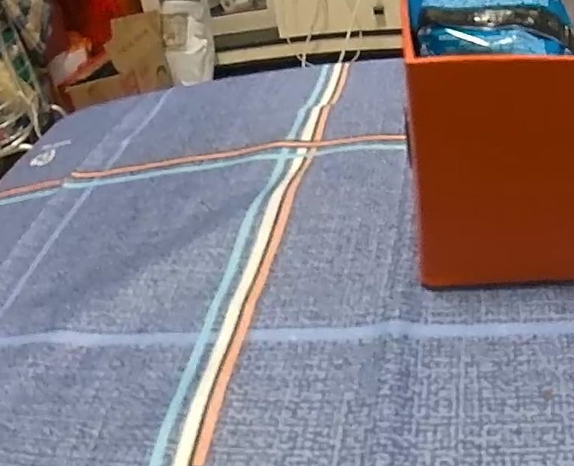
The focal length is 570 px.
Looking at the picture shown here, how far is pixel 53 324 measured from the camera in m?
0.283

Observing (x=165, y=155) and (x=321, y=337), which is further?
(x=165, y=155)

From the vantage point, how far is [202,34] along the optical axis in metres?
1.521

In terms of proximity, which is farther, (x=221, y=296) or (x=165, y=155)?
(x=165, y=155)

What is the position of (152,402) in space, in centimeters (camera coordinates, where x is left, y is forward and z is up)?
(5.8, 22.5, -6.8)

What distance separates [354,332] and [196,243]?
4.54 inches

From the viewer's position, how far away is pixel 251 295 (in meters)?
0.264

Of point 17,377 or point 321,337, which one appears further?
point 17,377

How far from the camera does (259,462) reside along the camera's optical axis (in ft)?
0.625

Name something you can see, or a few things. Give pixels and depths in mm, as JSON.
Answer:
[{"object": "snacks", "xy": [493, 20], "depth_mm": 221}]

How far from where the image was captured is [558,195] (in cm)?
19.6

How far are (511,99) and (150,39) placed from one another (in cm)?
146.0

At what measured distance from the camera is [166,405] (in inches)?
8.75

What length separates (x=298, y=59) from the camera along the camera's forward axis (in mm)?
1566

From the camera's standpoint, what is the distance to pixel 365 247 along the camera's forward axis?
27.3cm

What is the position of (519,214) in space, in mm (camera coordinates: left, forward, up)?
(-88, 205, 9)

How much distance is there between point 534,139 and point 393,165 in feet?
0.472

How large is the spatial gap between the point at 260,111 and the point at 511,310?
10.59 inches
